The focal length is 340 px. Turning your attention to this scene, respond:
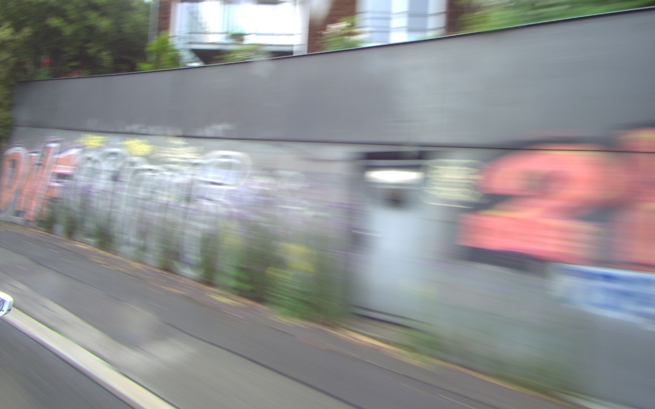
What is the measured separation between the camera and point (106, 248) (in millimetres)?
6721

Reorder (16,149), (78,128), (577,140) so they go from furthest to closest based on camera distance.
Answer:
(16,149), (78,128), (577,140)

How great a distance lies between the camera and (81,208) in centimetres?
713

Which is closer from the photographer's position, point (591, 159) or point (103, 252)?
point (591, 159)

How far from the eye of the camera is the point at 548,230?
3.13m

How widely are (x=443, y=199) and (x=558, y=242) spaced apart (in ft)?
3.65

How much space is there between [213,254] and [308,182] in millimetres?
1971

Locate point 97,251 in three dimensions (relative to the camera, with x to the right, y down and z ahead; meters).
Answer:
(-4.62, 0.72, 6.72)

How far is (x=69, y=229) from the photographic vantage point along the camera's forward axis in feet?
24.0

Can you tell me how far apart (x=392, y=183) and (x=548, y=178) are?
1592 mm

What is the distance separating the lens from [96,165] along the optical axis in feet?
24.3

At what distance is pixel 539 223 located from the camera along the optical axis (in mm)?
3178

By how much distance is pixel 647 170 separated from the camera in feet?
9.31

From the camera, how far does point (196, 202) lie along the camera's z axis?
5630mm

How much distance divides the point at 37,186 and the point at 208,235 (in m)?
6.29

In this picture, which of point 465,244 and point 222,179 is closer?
point 465,244

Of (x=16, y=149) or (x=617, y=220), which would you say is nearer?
(x=617, y=220)

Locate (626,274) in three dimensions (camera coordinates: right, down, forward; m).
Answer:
(2.60, 0.51, 2.94)

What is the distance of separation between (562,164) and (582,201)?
38cm

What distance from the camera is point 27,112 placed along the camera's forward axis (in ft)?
29.7

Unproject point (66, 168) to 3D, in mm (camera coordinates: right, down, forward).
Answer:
(-6120, -1017, 7858)

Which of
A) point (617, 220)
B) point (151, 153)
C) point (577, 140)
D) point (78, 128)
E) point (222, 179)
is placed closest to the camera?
point (617, 220)

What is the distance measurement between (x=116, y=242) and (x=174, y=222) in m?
1.62
